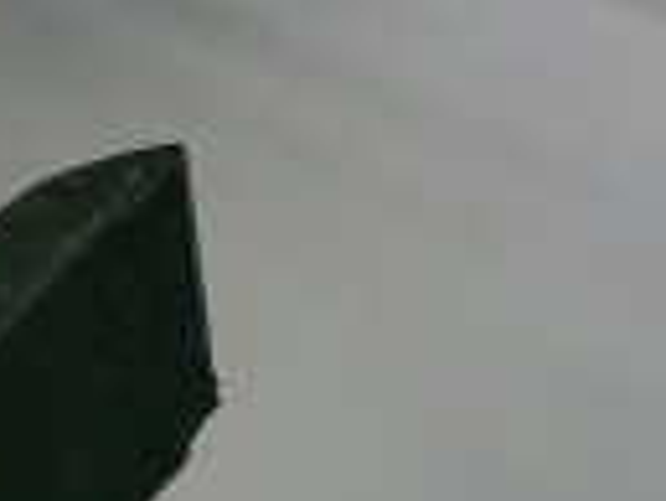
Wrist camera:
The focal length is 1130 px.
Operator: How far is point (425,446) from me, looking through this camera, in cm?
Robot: 18.1 cm from the camera.
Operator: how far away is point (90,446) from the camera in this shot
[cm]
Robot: 8.2 cm from the camera.
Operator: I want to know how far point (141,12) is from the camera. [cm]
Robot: Estimated at 28.3 cm.
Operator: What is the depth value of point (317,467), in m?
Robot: I'd say 0.183 m.
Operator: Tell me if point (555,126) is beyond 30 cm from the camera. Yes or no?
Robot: no
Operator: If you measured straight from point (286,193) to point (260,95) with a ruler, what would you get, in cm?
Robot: I get 3.3 cm.
